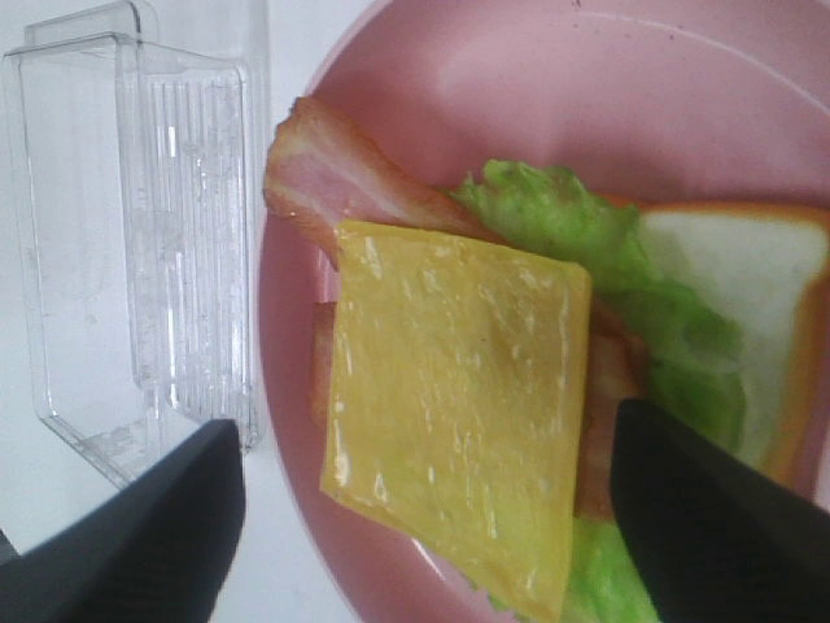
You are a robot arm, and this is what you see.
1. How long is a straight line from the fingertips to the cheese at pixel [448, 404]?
~4.4 cm.
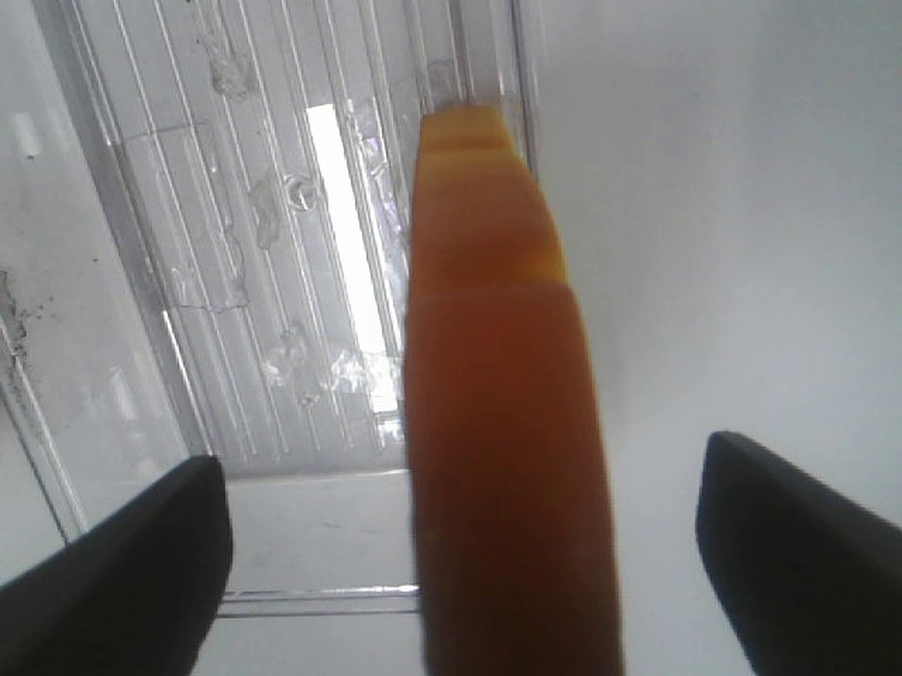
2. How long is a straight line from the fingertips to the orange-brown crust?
~5.3 cm.
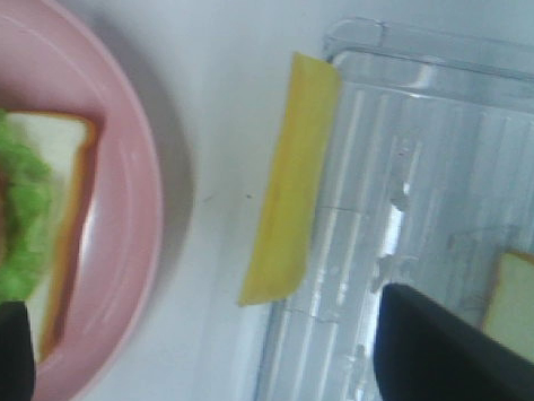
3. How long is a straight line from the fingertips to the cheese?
~8.4 cm.
